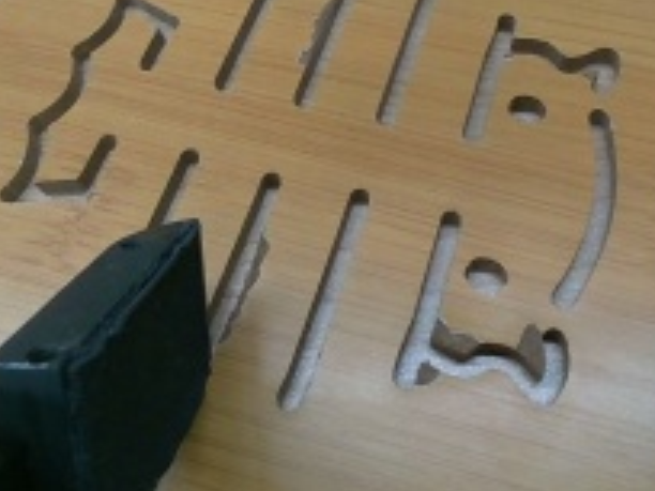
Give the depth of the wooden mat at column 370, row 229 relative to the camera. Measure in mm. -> 97 mm
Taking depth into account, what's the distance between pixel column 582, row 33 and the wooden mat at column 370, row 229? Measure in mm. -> 49 mm
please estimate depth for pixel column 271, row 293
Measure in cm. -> 9.6 cm
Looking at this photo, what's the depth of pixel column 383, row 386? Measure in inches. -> 3.5 in
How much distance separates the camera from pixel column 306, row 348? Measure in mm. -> 93 mm
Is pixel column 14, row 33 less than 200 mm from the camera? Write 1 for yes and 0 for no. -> 1
